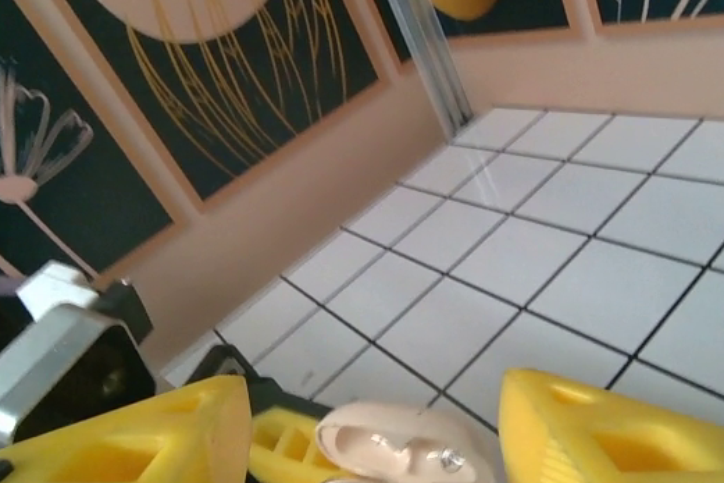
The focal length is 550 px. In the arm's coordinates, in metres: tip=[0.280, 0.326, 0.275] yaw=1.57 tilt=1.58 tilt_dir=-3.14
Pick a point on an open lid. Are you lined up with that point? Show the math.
Open lid: at (402, 450)
Spot straight below the gripper: below the picture
Gap right in the picture ~ -0.015 m
Gap up in the picture ~ 0.037 m
Picture right, in the arm's axes = (cos(yaw), sin(yaw)) = (cos(1.57), sin(1.57)) = (0.001, 1.000)
Picture up, in the arm's axes = (-sin(yaw), cos(yaw)) = (-1.000, 0.001)
Move = gap right * picture right + gap up * picture up = -0.015 * (0.001, 1.000) + 0.037 * (-1.000, 0.001) = (-0.037, -0.015) m
Goal = tip + move = (0.280, 0.326) + (-0.037, -0.015) = (0.243, 0.311) m
Distance to move = sqrt((-0.037)**2 + (-0.015)**2) = 0.040 m
Lined up (within 0.02 m)? 0.040 >= 0.02, so no
